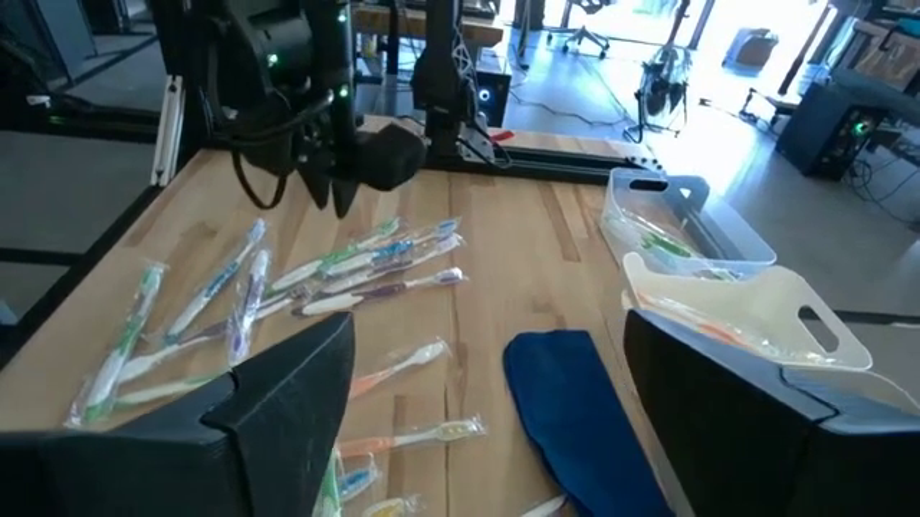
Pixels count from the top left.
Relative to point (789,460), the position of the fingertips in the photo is higher.
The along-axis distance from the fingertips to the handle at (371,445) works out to 193 mm.
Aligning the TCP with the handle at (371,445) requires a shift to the left.
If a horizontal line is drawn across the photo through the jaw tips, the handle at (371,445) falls below it.
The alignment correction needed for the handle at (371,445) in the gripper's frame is 78 mm left and 213 mm down.
